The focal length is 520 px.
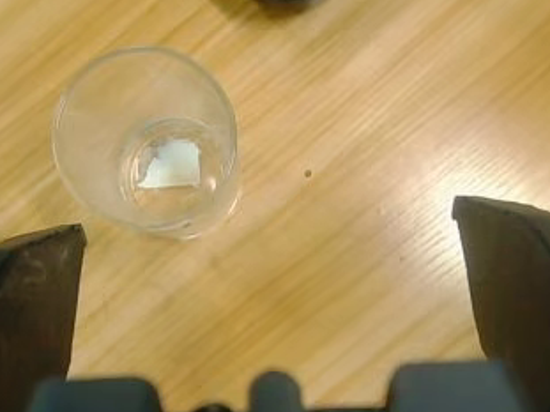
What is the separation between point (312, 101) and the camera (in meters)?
0.291

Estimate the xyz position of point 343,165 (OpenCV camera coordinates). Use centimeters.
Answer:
(3.7, -2.1, 28.6)

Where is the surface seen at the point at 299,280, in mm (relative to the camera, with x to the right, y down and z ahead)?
(13, 40, 278)

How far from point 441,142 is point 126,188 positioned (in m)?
0.171

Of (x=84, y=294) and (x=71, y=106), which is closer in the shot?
(x=71, y=106)

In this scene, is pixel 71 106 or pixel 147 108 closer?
pixel 71 106

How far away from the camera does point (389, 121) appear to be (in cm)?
29.0

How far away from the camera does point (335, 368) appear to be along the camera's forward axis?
10.65 inches

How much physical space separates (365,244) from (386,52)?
0.105 metres

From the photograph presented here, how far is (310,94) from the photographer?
29.2 centimetres

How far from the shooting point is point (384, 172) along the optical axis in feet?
0.938

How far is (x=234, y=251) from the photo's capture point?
11.01 inches

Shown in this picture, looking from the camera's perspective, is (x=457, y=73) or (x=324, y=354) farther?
(x=457, y=73)

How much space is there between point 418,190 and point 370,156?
3.1 centimetres

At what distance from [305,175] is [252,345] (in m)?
0.095

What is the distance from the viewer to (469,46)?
11.63 inches

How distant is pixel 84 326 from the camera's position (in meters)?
0.274

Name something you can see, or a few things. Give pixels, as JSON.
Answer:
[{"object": "clear tumbler", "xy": [147, 144]}]
